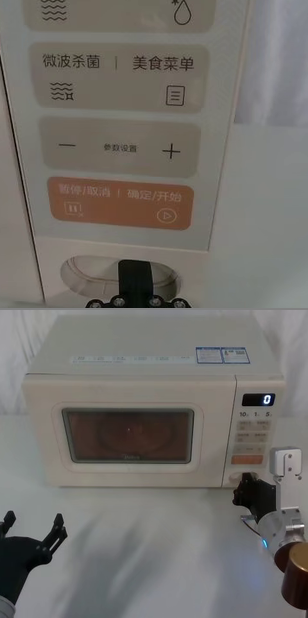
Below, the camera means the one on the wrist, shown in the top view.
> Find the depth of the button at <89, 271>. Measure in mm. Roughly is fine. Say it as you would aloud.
One hundred sixty-three millimetres.
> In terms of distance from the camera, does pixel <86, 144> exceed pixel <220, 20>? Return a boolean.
True
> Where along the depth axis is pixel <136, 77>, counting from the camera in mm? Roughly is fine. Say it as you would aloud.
One hundred twelve millimetres.
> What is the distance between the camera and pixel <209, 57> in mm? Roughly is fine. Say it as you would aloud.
One hundred eight millimetres.
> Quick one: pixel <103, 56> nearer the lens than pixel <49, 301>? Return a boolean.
True
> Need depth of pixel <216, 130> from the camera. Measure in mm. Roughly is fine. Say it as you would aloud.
One hundred twenty-one millimetres.
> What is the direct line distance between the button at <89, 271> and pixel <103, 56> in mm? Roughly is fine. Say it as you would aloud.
One hundred five millimetres.
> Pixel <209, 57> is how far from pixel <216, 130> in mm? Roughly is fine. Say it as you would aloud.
Twenty-six millimetres.
